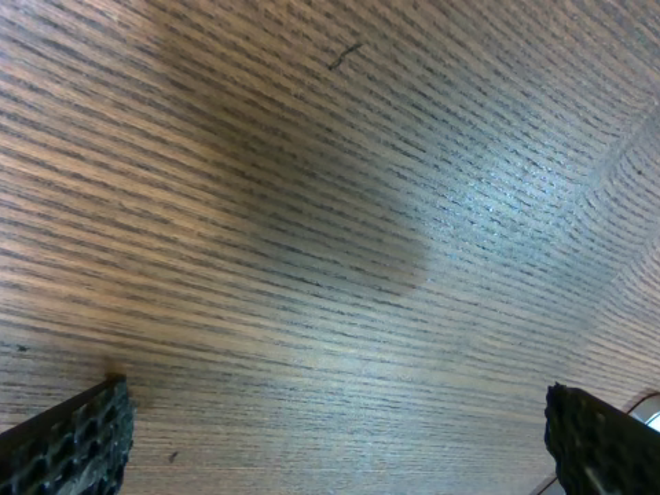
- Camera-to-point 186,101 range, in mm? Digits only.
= 72
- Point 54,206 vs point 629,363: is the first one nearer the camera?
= yes
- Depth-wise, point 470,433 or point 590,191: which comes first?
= point 590,191
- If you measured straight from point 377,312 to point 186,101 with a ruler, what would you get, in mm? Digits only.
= 64
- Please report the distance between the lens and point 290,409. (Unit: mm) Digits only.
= 119
